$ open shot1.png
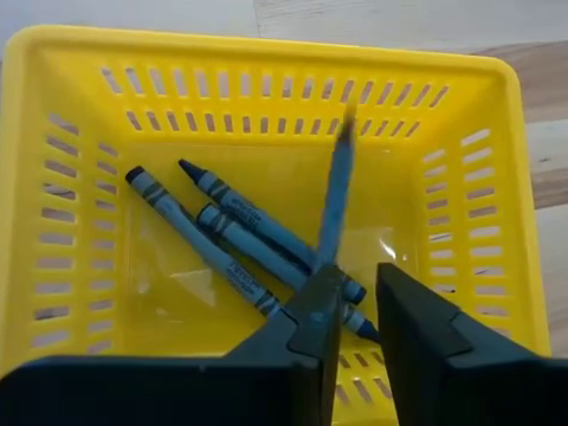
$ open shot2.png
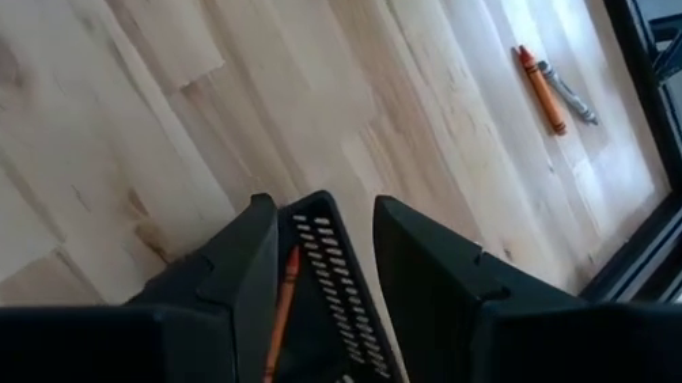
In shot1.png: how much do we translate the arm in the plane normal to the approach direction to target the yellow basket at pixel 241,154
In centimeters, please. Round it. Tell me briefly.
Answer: That's 5 centimetres to the left and 2 centimetres up.
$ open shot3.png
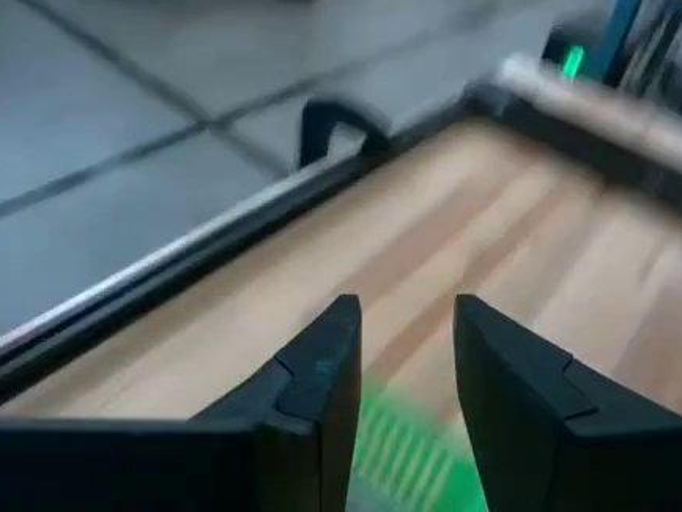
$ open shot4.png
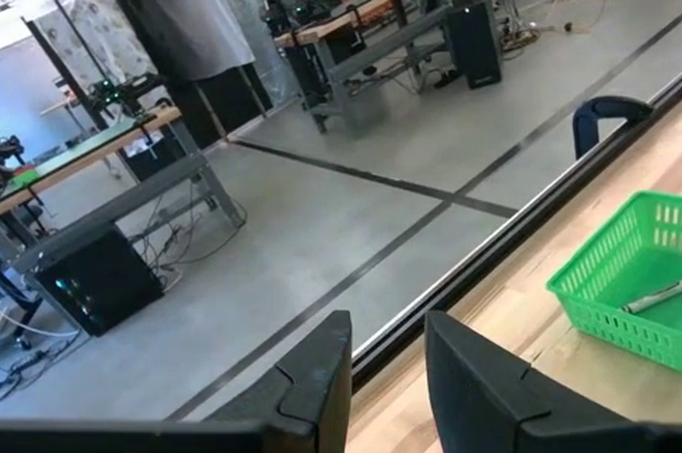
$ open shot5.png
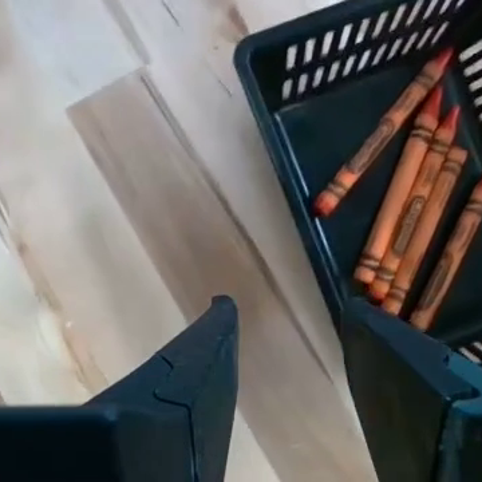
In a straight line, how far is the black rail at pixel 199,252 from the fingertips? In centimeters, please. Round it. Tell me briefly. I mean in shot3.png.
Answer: 27 centimetres away.
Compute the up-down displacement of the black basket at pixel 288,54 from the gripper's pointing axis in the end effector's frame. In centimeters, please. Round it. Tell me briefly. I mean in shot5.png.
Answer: Target offset 6 centimetres up.
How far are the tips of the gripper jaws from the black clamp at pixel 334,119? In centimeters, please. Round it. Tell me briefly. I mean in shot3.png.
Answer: About 37 centimetres straight-line.
